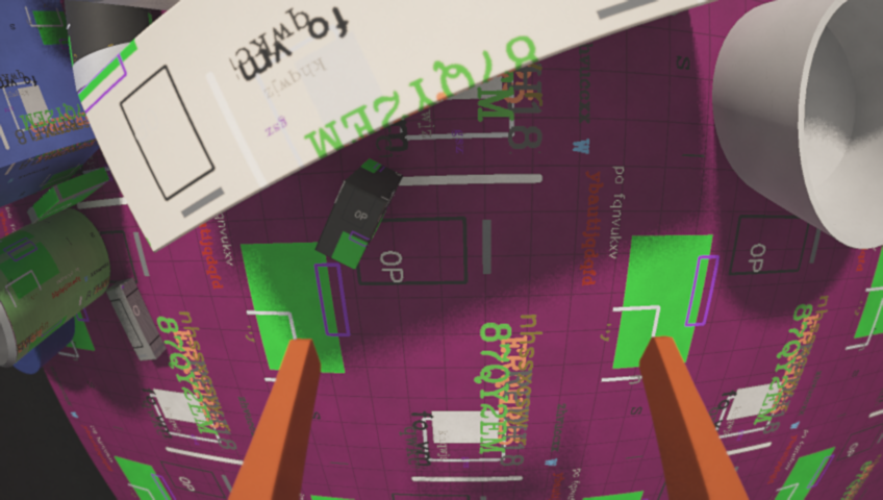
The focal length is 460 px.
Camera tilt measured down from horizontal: 68 deg
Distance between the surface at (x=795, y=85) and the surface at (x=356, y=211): 198 mm
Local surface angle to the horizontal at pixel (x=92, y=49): 15 deg
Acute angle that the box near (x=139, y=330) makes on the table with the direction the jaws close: 77 deg
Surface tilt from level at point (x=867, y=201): 89 deg
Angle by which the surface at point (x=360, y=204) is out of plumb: 90 deg
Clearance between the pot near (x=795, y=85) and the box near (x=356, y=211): 178 mm
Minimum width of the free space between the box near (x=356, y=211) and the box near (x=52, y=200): 173 mm
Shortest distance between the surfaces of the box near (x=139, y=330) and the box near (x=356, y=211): 174 mm
